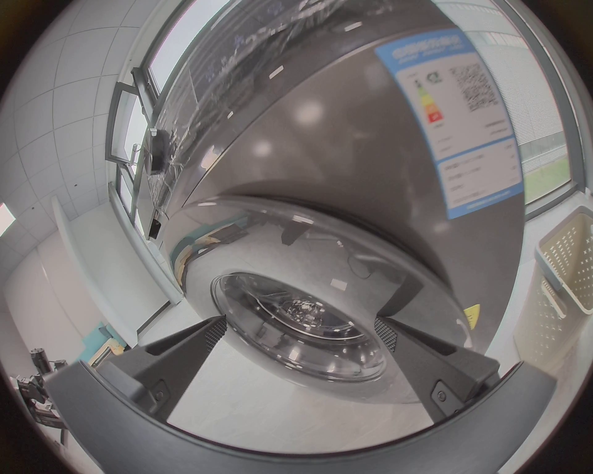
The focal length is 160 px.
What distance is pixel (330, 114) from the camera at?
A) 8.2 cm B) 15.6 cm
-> A) 8.2 cm
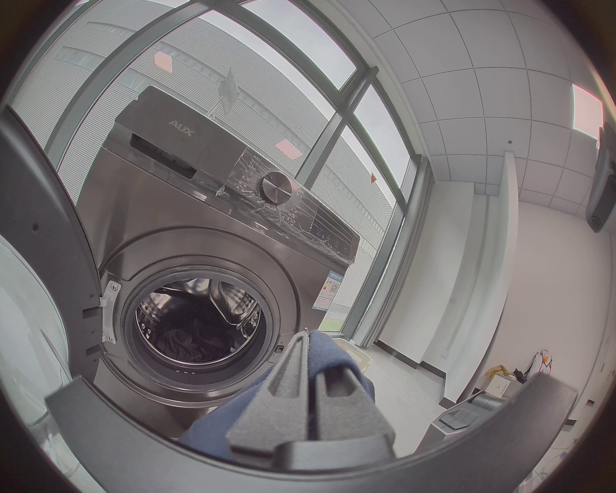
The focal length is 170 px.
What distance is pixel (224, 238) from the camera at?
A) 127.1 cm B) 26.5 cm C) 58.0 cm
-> B) 26.5 cm
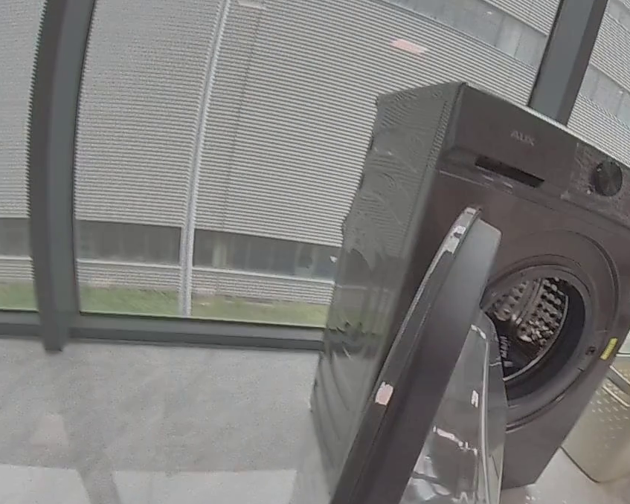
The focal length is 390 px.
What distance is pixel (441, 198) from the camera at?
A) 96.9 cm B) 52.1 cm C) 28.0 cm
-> B) 52.1 cm
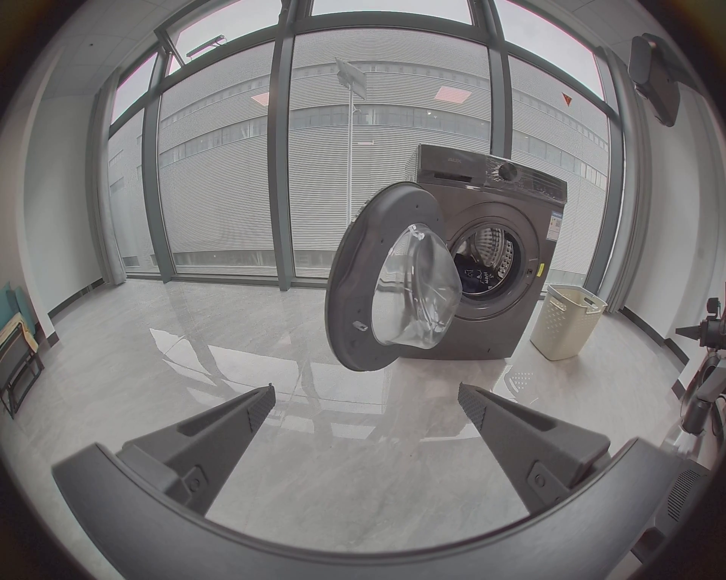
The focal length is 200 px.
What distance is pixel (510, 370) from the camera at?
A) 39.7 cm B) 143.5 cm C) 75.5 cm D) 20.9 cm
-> C) 75.5 cm
